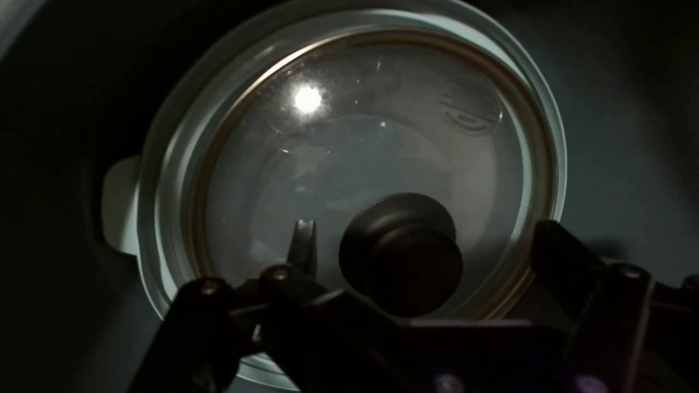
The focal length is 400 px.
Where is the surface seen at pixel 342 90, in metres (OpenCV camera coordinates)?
(-0.004, -0.047, 0.176)

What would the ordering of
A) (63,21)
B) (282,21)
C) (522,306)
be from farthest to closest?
(522,306)
(282,21)
(63,21)

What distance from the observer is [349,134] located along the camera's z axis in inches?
7.15

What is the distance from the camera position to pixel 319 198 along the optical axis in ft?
0.608

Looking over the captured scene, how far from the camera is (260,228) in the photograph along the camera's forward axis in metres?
0.186

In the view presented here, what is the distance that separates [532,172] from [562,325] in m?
0.084

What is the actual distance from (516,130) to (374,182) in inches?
3.02

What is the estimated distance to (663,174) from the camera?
0.226 metres

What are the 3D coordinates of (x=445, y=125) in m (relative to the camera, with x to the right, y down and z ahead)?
(0.045, -0.035, 0.192)

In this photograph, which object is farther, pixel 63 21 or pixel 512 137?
pixel 512 137

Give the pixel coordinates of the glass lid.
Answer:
[372, 152]

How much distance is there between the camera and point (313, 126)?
0.178 metres

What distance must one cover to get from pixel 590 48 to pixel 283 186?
163 mm

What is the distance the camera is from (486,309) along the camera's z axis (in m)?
0.221

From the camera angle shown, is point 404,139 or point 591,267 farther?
point 404,139

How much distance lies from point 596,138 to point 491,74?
0.074 meters

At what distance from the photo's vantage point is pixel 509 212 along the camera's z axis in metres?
0.214

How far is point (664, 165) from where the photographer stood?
224 millimetres
